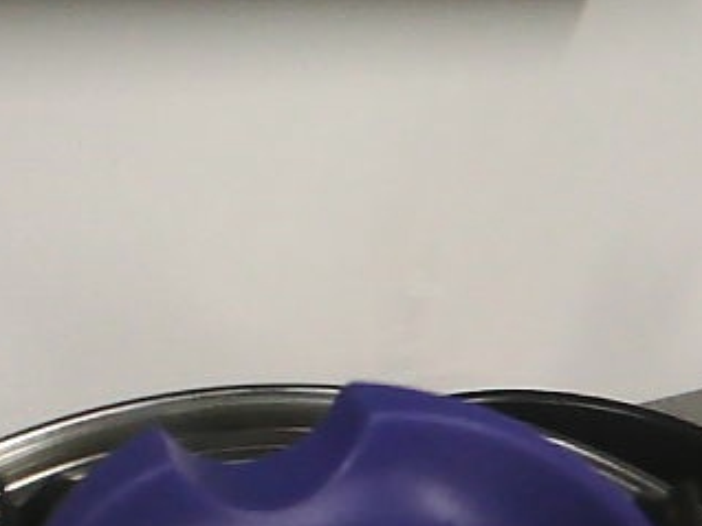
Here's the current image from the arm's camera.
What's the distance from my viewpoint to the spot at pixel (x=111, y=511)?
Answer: 9.0cm.
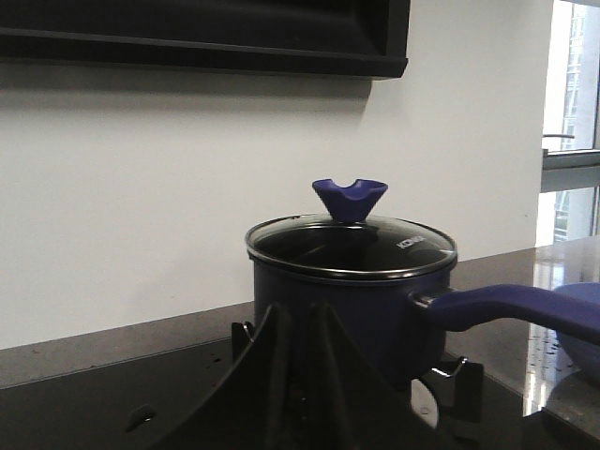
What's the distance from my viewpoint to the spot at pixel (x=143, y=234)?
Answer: 55.5cm.
